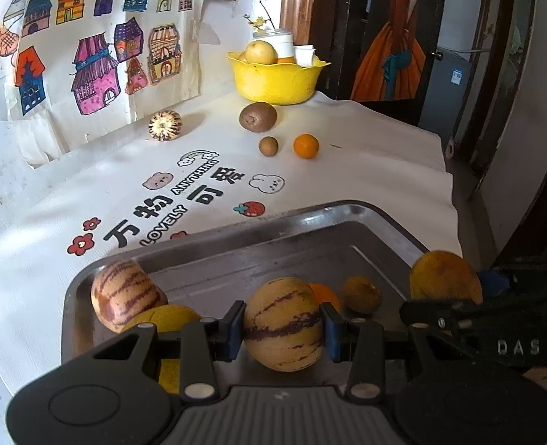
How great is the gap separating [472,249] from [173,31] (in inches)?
58.23

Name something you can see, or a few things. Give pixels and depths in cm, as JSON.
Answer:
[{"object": "shallow steel tray", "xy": [355, 212], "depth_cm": 28.7}]

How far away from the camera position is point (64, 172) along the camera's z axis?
307 mm

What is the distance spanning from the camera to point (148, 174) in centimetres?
33.5

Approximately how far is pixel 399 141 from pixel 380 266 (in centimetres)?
34.0

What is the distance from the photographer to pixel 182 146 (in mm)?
397

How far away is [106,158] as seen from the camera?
1.185ft

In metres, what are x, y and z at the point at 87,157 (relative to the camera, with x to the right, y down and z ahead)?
(-0.267, -0.097, 0.335)

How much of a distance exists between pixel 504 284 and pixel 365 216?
16.1 cm

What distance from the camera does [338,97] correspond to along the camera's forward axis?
876 millimetres

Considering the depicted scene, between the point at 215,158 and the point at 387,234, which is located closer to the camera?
the point at 387,234

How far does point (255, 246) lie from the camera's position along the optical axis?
0.249 meters

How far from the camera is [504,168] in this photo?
111.6cm

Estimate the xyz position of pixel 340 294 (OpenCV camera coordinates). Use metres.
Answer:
(0.053, 0.057, 0.215)

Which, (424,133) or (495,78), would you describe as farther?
(495,78)

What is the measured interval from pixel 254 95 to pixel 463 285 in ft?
1.676

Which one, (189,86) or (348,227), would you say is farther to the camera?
(189,86)

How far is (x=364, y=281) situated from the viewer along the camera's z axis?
0.620 feet
